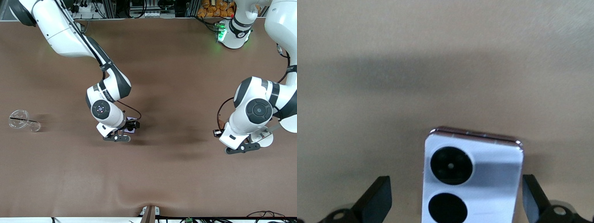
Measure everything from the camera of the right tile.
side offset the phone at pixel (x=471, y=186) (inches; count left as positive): -0.4
